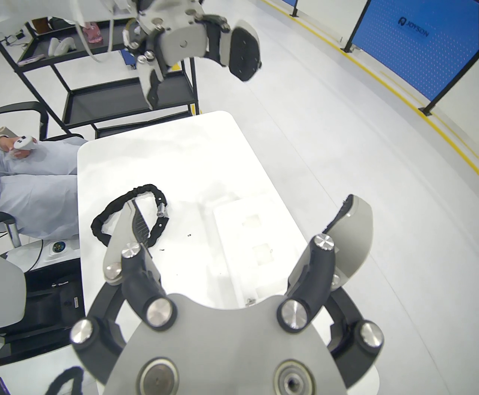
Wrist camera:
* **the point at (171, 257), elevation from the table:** 0 centimeters
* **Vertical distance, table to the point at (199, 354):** 45 centimeters
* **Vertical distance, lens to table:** 52 centimeters
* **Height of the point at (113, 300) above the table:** 43 centimeters
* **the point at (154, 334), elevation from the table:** 45 centimeters
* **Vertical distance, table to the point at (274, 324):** 45 centimeters
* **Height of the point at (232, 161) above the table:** 0 centimeters
